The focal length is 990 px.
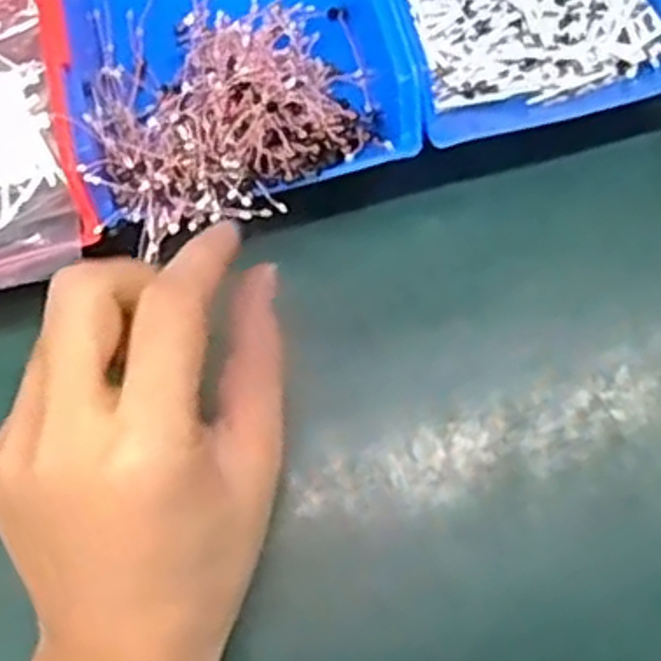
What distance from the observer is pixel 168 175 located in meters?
0.350

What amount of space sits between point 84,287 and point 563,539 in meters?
0.194

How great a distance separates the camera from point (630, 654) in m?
0.358

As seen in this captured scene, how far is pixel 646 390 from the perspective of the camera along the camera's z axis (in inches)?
14.98

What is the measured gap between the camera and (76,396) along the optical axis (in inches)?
10.88

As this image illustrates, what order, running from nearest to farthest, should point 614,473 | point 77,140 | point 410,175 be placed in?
1. point 77,140
2. point 614,473
3. point 410,175

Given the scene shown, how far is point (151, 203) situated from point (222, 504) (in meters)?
0.111

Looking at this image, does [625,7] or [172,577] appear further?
[625,7]

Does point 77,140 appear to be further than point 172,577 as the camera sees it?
Yes

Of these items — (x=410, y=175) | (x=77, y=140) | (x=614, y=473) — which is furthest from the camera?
(x=410, y=175)

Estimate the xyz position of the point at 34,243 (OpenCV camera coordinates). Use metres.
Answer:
(-0.107, -0.031, 0.348)

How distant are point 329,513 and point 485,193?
0.151 meters

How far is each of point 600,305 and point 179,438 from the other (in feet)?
0.732

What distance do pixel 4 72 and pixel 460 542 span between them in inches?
9.77

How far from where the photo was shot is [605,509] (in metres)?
0.370

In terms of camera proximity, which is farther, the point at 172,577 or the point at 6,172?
the point at 6,172

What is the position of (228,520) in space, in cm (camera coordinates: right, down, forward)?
(-3.1, 5.5, 30.2)

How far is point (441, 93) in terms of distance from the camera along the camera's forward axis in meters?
0.404

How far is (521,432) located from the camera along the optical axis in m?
0.377

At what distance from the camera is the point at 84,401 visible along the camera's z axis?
0.907 ft

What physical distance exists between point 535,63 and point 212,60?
13.3 centimetres

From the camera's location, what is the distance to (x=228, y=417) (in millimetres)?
313

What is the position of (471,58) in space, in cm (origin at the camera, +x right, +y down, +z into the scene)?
(5.8, -11.3, 40.6)
